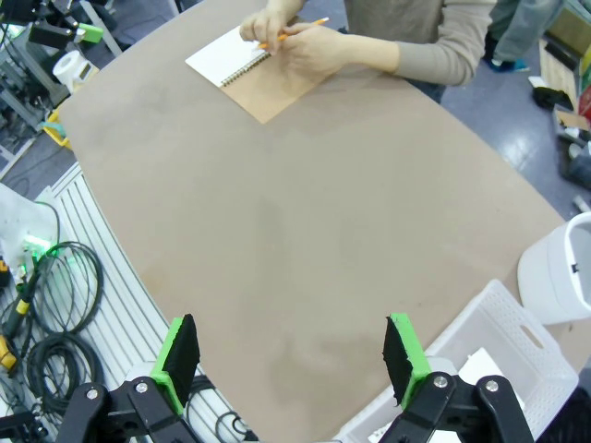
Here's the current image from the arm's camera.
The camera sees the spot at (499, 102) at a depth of 160.1 centimeters.
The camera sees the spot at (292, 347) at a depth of 44.5 centimeters.
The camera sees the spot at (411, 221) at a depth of 48.7 centimeters.
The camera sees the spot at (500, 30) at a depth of 156.0 centimeters.
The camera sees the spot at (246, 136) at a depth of 57.1 centimeters.
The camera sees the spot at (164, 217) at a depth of 53.4 centimeters.
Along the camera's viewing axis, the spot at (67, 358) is 58.7 centimeters out.
